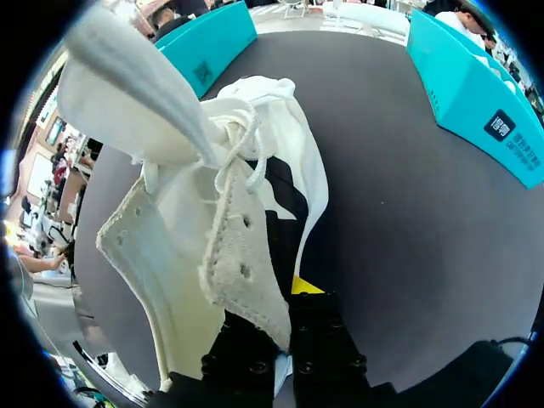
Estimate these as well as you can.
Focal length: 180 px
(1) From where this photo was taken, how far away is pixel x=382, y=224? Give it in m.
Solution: It's roughly 0.159 m from the lens.
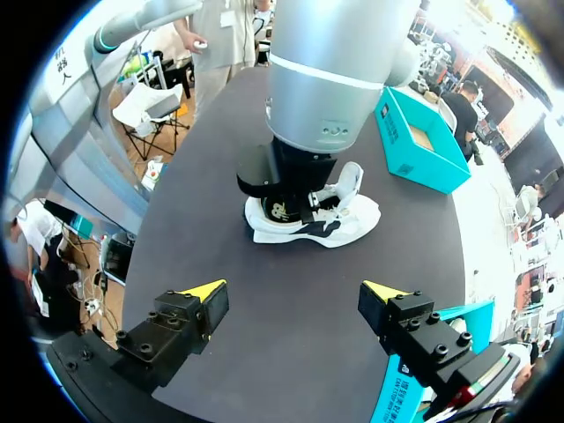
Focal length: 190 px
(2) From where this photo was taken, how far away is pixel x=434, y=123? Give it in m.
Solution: It's roughly 0.580 m from the lens.
